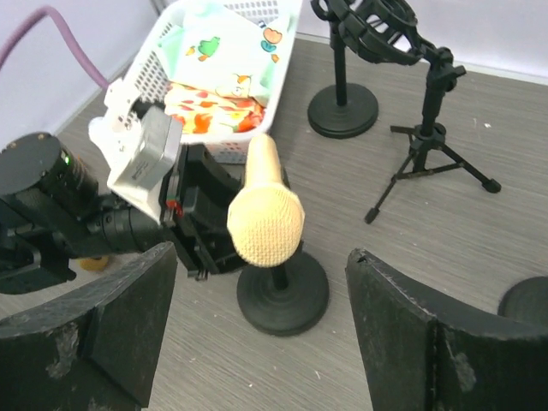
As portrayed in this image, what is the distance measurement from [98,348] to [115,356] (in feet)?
0.034

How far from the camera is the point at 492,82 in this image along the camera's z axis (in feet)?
1.899

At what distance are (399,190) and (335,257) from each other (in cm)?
13.2

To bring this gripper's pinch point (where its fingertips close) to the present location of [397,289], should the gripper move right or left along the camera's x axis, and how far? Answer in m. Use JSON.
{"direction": "right", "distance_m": 0.038}

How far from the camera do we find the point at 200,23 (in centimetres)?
68.8

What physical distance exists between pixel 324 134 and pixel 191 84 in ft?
0.829

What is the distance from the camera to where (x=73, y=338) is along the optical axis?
0.072m

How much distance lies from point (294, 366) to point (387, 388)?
34.3 centimetres

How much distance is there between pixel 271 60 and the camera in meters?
0.618

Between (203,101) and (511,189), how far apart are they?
1.570 ft

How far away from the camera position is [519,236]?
0.445 meters

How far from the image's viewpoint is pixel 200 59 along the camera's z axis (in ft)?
2.184

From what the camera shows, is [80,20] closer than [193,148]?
No

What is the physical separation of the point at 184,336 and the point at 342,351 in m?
0.195

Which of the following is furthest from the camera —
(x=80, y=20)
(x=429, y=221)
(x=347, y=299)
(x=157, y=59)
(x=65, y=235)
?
(x=80, y=20)

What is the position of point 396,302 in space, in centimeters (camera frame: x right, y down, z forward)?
(3.1, 2.5, 9.3)

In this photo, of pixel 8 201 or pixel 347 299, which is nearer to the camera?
pixel 8 201

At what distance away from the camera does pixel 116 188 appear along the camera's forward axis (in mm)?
240

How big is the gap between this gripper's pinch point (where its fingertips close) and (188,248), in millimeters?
163

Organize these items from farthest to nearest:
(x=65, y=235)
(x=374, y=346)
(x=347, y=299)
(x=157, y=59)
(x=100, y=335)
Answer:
(x=157, y=59) > (x=347, y=299) > (x=65, y=235) > (x=374, y=346) > (x=100, y=335)

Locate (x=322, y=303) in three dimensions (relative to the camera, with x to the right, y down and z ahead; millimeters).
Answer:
(57, 115, 435)

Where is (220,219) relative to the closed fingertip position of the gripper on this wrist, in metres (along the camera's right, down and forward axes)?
(-0.036, -0.009, 0.140)

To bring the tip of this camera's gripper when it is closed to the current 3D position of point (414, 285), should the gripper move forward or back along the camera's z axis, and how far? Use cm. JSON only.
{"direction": "back", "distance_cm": 4.9}

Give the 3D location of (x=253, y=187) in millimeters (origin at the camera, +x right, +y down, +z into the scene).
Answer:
(-13, -12, 235)

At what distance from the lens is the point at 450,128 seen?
1.804 feet

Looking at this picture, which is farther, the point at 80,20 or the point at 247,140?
the point at 80,20

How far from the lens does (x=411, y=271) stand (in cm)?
44.9
